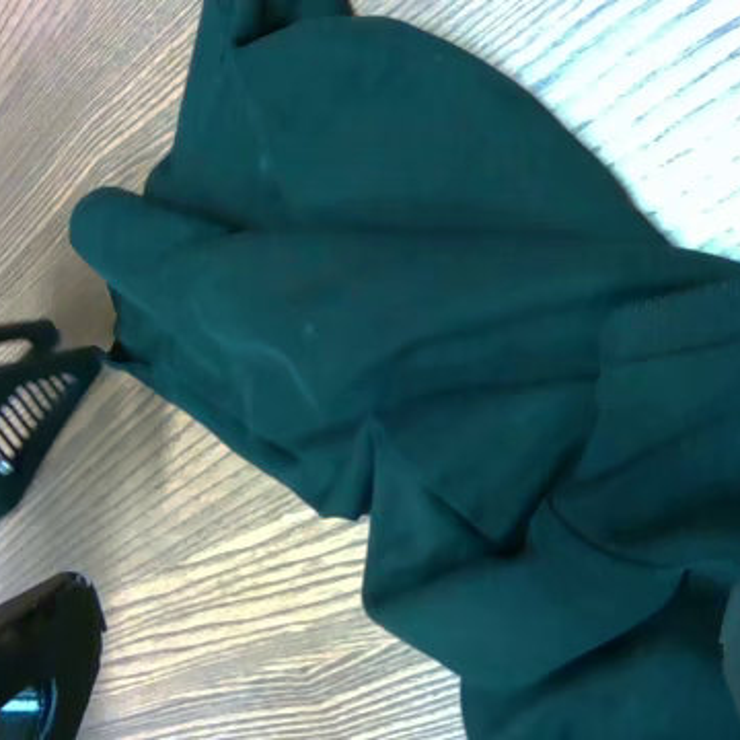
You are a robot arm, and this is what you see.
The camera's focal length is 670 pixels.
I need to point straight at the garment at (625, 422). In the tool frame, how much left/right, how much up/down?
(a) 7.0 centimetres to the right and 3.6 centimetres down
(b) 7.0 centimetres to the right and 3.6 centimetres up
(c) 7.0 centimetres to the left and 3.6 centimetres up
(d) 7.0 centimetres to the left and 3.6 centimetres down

(a)

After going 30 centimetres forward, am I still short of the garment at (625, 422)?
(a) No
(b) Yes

(a)

